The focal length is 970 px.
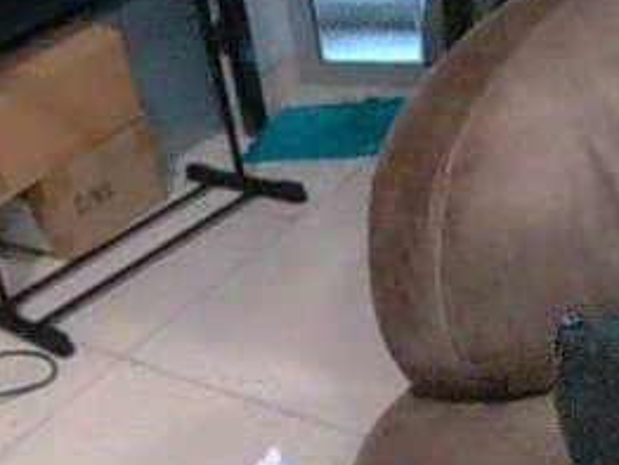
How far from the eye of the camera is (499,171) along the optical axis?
0.801 m

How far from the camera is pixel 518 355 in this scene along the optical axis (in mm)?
830

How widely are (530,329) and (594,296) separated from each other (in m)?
0.062

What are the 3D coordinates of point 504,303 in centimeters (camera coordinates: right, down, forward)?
(15.6, 5.9, 81.2)

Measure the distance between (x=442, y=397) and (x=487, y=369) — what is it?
0.057m

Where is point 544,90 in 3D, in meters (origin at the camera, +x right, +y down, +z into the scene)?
(0.187, -0.114, 0.818)

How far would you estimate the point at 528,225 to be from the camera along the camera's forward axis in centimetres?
80.7

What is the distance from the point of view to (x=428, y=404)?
873 mm

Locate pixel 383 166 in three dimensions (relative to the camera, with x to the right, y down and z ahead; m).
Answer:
(0.061, -0.055, 0.836)

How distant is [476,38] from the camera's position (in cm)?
86.9

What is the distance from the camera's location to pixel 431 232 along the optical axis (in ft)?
2.620

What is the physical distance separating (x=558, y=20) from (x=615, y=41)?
4.8 cm

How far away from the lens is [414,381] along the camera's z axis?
2.858 feet

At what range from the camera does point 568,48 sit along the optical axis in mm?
830

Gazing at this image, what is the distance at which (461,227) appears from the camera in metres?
0.796
